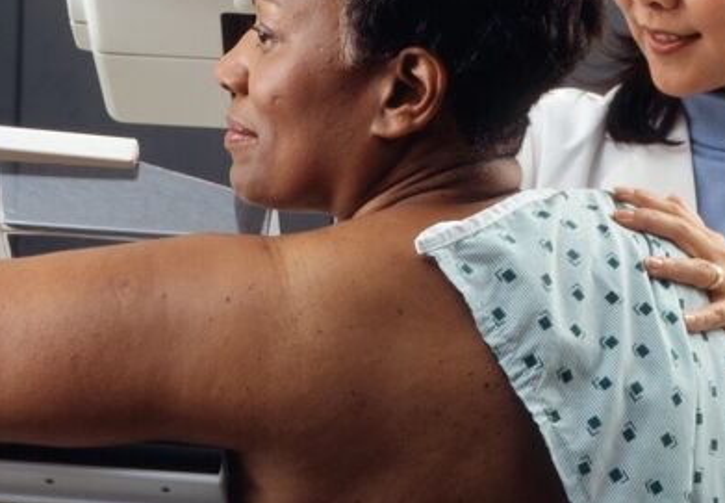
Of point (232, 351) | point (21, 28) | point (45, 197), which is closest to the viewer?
point (232, 351)

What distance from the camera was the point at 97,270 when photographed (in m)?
1.14

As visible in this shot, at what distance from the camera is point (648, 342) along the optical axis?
1170mm

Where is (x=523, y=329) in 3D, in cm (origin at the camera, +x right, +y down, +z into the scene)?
(10, 5, 113)

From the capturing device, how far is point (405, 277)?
114 cm

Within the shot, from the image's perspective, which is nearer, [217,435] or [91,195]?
[217,435]

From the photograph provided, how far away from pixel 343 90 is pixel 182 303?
0.64 ft

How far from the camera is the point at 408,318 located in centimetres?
114

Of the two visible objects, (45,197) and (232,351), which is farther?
(45,197)

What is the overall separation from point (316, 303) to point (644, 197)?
11.6 inches

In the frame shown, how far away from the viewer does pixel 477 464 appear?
1164 millimetres

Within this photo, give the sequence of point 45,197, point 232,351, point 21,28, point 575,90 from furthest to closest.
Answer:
point 21,28 > point 575,90 > point 45,197 > point 232,351

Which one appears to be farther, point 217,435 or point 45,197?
point 45,197

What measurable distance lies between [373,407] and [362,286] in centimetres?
8

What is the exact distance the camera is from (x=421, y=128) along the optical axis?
48.3 inches

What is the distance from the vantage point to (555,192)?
1.22 meters

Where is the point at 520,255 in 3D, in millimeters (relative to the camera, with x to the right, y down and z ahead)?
(99, 2, 1142)

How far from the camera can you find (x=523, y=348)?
1.13m

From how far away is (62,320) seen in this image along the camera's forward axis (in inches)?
44.2

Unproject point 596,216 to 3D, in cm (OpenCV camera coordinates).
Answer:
(16, -2, 122)

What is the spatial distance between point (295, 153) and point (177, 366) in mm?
187

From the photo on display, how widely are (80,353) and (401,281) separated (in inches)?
8.1

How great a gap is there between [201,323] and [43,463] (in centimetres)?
18
